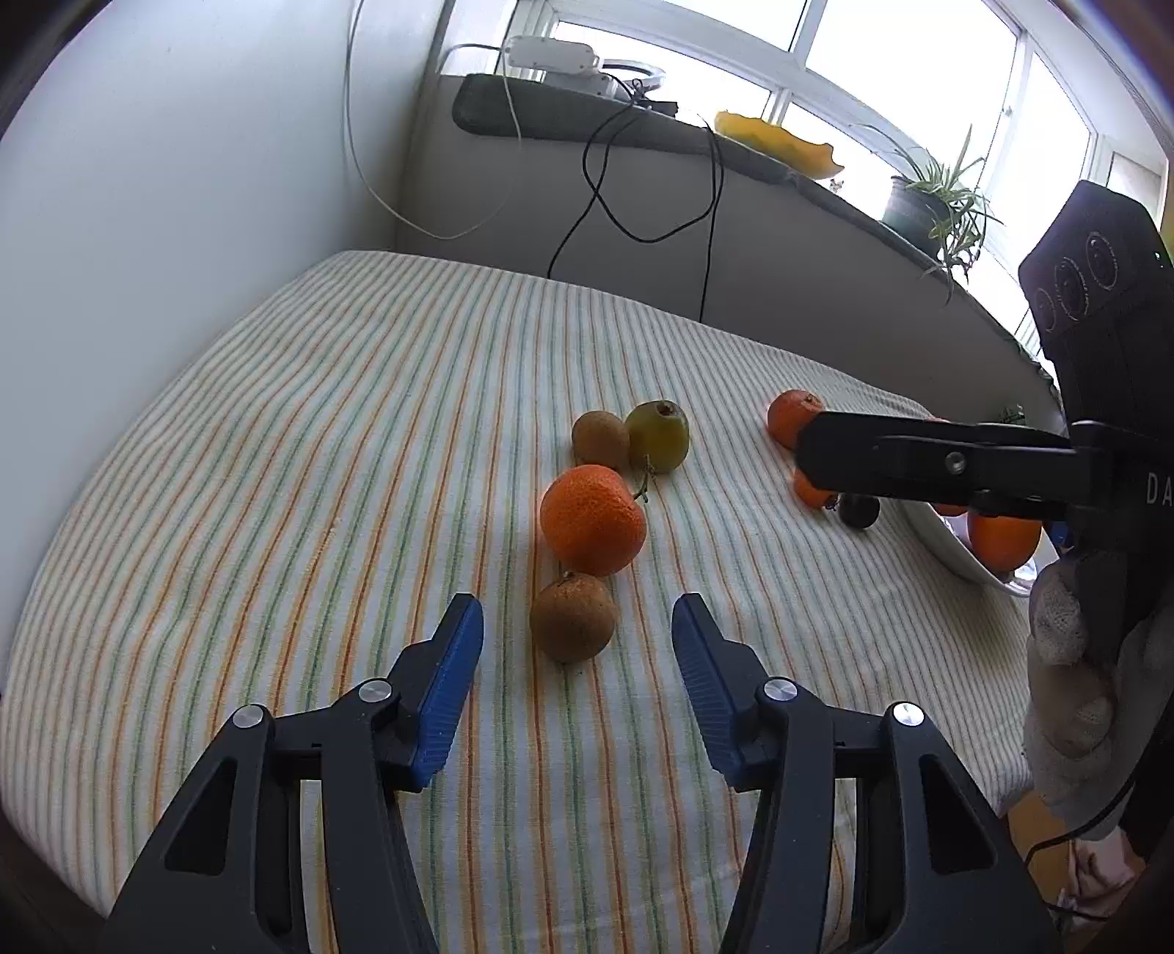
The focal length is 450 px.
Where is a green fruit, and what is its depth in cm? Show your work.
Position in the image: (658, 425)
Edges: (655, 401), (662, 473)
Span in the image = √((662 - 655)² + (473 - 401)²) = 72 px
Actual span ≈ 3.3 cm
Depth = focal length · actual span / span in the image = 450 · 3.3 / 72 = 20.6 cm
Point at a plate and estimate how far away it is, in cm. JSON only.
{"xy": [943, 534], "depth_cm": 20.3}
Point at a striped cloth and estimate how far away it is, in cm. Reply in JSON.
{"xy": [356, 459], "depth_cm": 16.5}
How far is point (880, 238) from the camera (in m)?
0.472
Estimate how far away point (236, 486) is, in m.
0.139
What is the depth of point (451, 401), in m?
0.206
